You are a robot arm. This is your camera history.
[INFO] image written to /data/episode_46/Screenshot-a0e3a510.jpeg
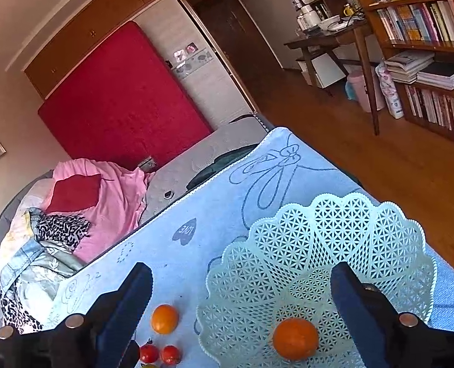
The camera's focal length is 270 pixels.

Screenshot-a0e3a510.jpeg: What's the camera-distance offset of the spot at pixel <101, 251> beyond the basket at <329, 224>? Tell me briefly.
Looks like 103.4 cm.
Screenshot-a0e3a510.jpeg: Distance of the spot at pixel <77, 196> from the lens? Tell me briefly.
Roughly 176.9 cm from the viewpoint.
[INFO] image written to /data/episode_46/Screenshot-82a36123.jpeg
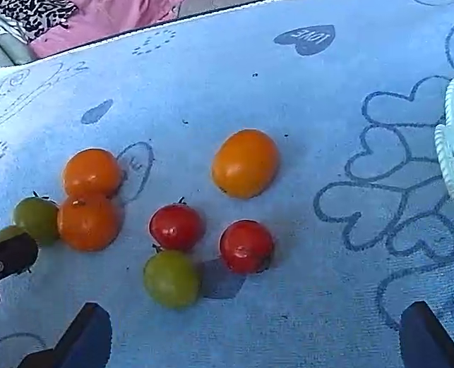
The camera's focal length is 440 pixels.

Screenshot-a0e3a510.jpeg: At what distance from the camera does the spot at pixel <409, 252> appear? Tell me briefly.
It's about 18.7 cm away.
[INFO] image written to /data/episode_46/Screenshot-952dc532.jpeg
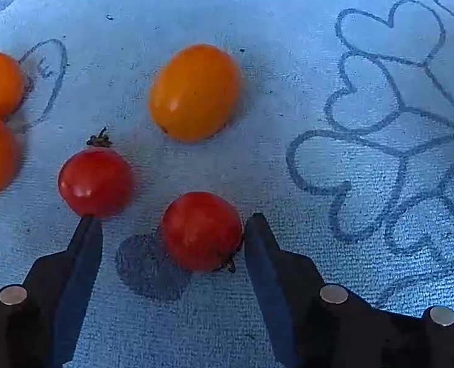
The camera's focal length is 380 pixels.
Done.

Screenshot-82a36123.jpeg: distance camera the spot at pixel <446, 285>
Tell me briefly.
Approximately 17.2 cm.
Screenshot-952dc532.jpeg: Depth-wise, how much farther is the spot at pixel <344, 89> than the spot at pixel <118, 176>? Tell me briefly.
Depth difference is 3.7 cm.
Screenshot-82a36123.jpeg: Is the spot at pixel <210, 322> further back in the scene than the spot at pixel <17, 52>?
No
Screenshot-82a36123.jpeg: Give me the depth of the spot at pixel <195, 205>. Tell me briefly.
The camera is 26.6 cm from the spot at pixel <195, 205>.
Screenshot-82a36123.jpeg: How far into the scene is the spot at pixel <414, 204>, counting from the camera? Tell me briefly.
21.3 cm, roughly.
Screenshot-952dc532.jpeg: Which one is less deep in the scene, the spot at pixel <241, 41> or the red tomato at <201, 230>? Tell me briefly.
That's the red tomato at <201, 230>.
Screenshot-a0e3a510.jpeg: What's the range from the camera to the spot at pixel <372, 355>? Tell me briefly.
Maybe 6.3 cm.
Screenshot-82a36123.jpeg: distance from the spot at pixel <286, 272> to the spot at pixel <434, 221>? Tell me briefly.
I'd say 8.0 cm.
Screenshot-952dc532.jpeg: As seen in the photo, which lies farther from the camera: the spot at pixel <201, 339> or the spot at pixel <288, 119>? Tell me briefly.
Probably the spot at pixel <288, 119>.
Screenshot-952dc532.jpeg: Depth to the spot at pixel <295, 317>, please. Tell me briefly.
7.6 cm, roughly.
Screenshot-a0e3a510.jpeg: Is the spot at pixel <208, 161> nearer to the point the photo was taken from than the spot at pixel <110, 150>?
Yes
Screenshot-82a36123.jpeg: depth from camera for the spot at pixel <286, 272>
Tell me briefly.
Roughly 20.9 cm.
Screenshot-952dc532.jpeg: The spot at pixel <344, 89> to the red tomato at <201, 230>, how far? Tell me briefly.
Just about 10.1 cm.
